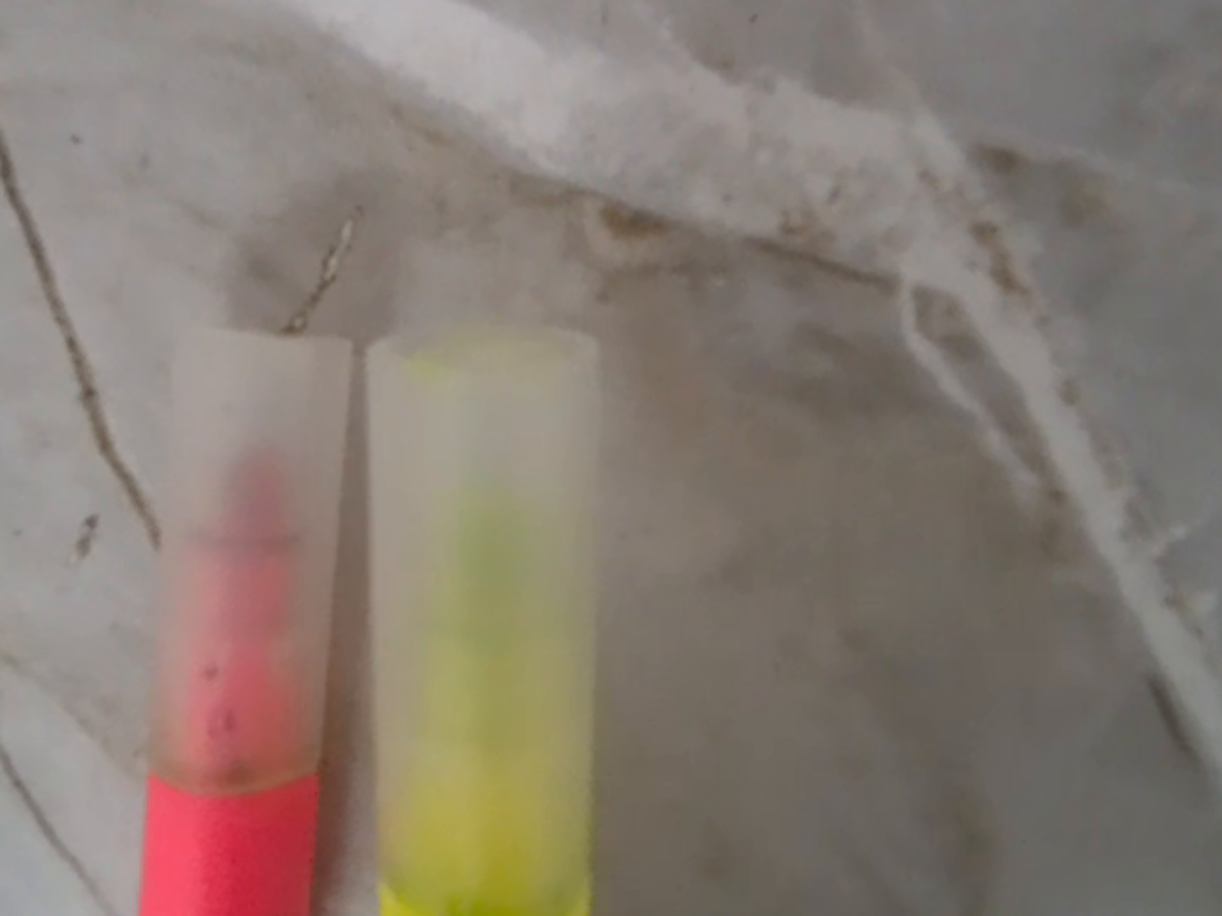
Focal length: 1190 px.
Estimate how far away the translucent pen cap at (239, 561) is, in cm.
11.1
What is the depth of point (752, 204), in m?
0.104
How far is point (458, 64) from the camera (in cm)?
10.7
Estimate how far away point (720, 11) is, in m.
0.104
